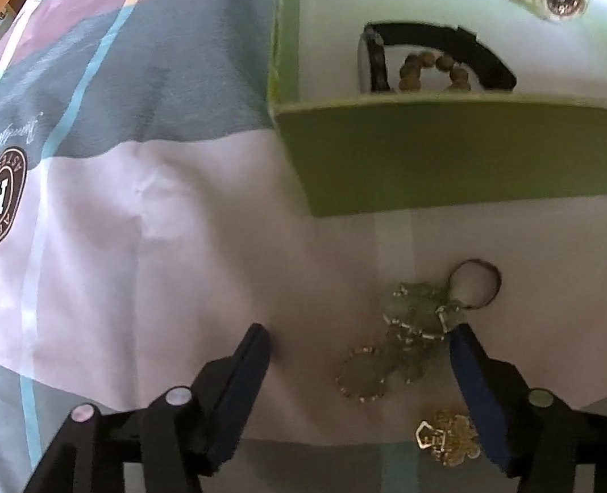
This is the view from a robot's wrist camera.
Operator: Measure the straight-line distance from the surface at (358,213) to the surface at (99,378).
Robot: 15 centimetres
Operator: Let me check the distance from the surface at (499,400) to the surface at (239,374).
Robot: 7 centimetres
Operator: Say the depth of the surface at (204,119).
Robot: 16 centimetres
Operator: How much distance separates the camera from the surface at (239,374)?
Robot: 9 centimetres
